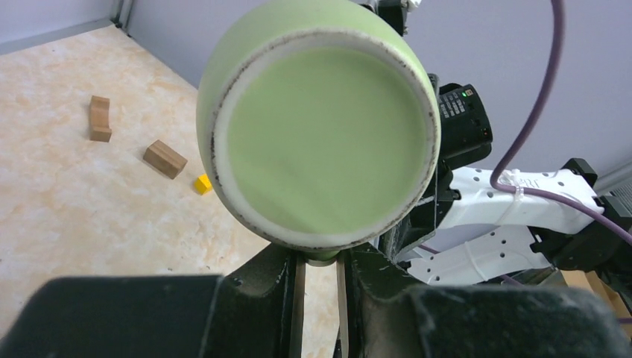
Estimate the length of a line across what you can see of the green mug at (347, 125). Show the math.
Physical span ≈ 5.8 cm
Opposite edges: (197, 125), (440, 125)
Span in pixels = 440 − 197 = 243 px
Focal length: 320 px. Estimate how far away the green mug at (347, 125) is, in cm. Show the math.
Distance = focal length × physical span / span in pixels = 320 × 5.8 / 243 = 7.6 cm
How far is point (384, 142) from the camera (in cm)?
7.7
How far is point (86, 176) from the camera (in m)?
0.467
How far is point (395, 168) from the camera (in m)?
0.080
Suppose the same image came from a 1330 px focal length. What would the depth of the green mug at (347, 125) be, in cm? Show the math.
Distance = focal length × physical span / span in pixels = 1330 × 5.8 / 243 = 31.7 cm
